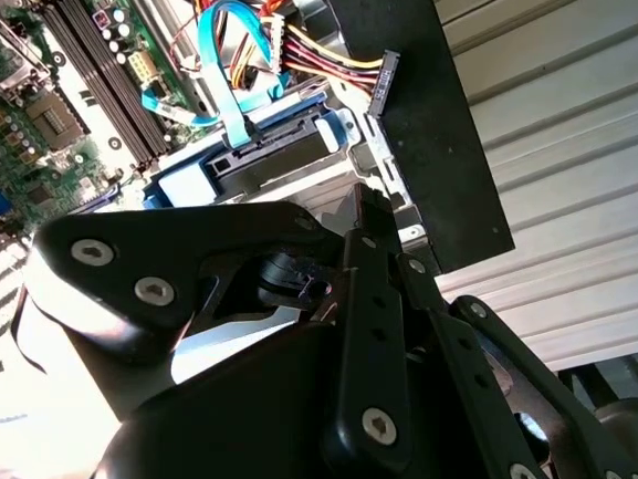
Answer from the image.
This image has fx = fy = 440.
extra depth of the surface at (529,320) over the surface at (418,376): 33.0 cm
the surface at (297,262) camera range: 11.7 cm
the surface at (178,18) distance from lens: 33.4 cm
distance camera to the surface at (81,226): 8.2 cm
